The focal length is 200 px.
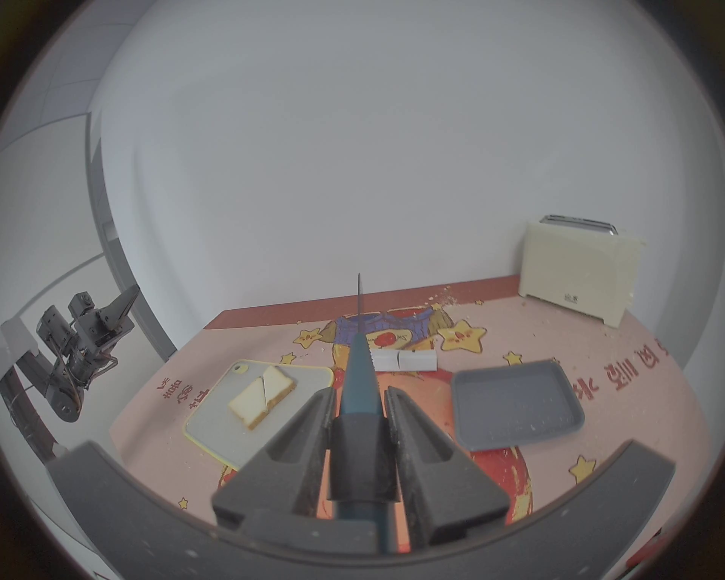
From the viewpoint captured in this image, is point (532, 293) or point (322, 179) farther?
point (322, 179)

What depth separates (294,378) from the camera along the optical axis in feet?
0.999

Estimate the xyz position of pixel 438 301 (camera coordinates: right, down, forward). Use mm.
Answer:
(166, 26, 414)

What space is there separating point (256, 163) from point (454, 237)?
20.65 inches

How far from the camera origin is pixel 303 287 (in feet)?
1.817

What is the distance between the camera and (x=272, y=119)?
0.351m

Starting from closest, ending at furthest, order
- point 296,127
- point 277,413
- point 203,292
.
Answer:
1. point 277,413
2. point 296,127
3. point 203,292

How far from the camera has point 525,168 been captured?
11.98 inches

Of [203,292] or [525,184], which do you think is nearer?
[525,184]

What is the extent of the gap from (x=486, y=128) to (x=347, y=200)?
1.145 ft

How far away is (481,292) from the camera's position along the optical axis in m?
0.398

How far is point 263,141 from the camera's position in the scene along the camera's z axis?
1.247 feet

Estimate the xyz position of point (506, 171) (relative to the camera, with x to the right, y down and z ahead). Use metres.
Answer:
(0.310, -0.255, 0.320)

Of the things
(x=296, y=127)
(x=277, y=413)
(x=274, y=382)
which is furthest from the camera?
(x=296, y=127)

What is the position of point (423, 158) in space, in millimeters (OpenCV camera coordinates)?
(125, -273, 350)

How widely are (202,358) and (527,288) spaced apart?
799 mm

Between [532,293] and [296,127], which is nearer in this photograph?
[532,293]

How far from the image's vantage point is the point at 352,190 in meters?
0.409

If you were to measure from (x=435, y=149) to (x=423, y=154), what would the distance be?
0.092 feet

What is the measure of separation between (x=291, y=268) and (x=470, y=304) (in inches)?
18.26

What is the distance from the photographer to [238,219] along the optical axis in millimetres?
493

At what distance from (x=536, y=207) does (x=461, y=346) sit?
372 mm

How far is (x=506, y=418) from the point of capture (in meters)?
0.161
